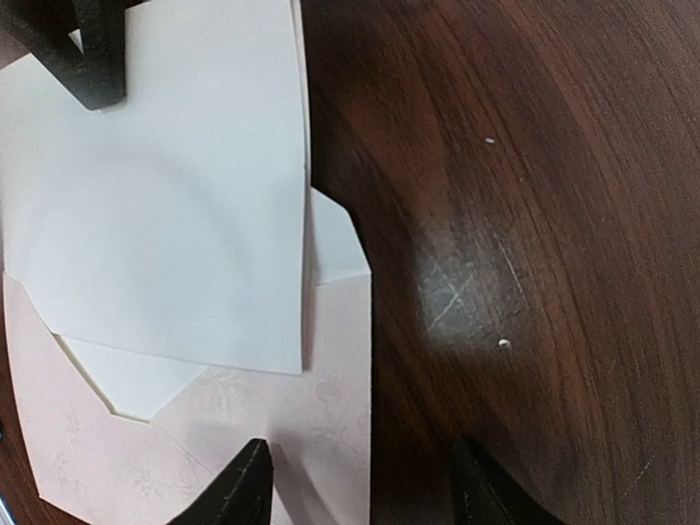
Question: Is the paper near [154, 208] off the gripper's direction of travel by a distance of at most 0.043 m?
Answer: No.

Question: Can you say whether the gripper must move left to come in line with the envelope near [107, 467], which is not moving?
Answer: Yes.

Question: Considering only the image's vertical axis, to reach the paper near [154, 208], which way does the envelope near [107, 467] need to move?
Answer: Up.

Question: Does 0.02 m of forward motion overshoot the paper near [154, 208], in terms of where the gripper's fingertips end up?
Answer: No.

